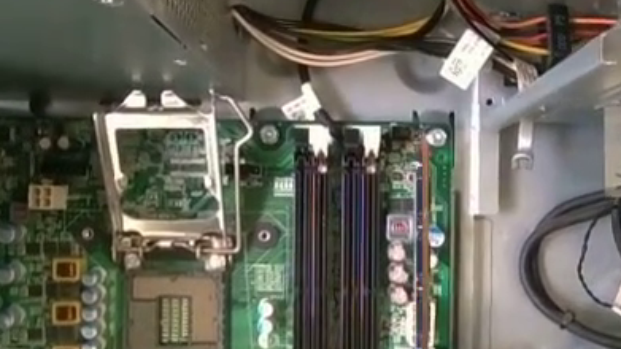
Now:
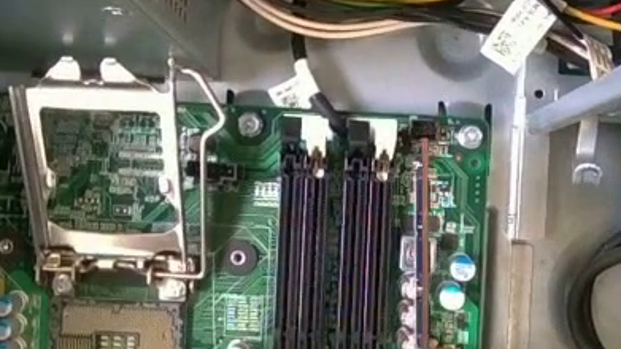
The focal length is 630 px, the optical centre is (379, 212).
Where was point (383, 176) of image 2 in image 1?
[371, 170]
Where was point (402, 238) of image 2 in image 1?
[388, 216]
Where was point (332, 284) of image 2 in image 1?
[336, 254]
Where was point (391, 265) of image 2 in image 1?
[380, 237]
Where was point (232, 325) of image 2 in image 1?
[262, 287]
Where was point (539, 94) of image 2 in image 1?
[489, 102]
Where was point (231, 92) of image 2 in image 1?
[253, 110]
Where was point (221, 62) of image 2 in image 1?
[245, 86]
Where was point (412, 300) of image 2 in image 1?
[397, 262]
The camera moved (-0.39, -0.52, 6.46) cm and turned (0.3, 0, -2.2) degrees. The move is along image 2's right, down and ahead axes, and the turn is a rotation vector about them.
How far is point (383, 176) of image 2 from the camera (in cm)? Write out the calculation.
Same point in image 1: (371, 170)
Lens distortion: small
Corrected for the turn = (371, 170) rotated by (-0.3, 0, 2.2) degrees = (373, 173)
Parallax in x = 373 - 383 = -10 px
Pixels from centre = 373 - 379 = -6 px
Depth = (focal length * move right - pixels from centre * move ahead) / parallax = (630 * (-0.39) - (-6) * 6.46) / (-10) = (-245.7 - (-38.76)) / (-10) = -206.94 / (-10) = 20.7 cm
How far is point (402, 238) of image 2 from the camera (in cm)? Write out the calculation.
Same point in image 1: (388, 216)
Lens distortion: small
Corrected for the turn = (388, 216) rotated by (-0.3, 0, 2.2) degrees = (388, 220)
Parallax in y = 220 - 238 = -18 px
Pixels from centre = 220 - 212 = 8 px
Depth = (focal length * move down - pixels from centre * move ahead) / parallax = (630 * (-0.52) - 8 * 6.46) / (-18) = (-327.6 - 51.68) / (-18) = -379.28 / (-18) = 21.1 cm
